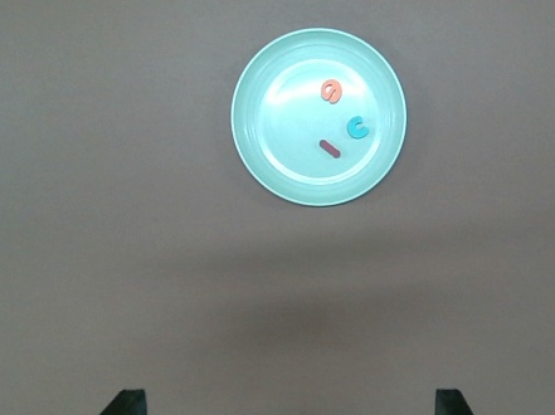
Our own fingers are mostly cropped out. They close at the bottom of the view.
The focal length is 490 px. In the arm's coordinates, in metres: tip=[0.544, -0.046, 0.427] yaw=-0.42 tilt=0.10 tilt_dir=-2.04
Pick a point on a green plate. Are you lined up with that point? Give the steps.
Green plate: pixel (317, 147)
Where the gripper would land: (316, 202)
Error right in the image ≈ 0.002 m
Error up in the image ≈ 0.063 m
Image right, in the arm's axes = (cos(yaw), sin(yaw)) = (cos(-0.42), sin(-0.42)) = (0.913, -0.408)
Image up, in the arm's axes = (-sin(yaw), cos(yaw)) = (0.408, 0.913)
Move = error right × image right + error up × image up = 0.002 × (0.913, -0.408) + 0.063 × (0.408, 0.913) = (0.028, 0.057) m
Target = tip + move = (0.544, -0.046) + (0.028, 0.057) = (0.572, 0.011) m
Length of the move = √(0.028² + 0.057²) = 0.064 m
Lined up (within 0.02 m)? 0.064 ≥ 0.02, so no
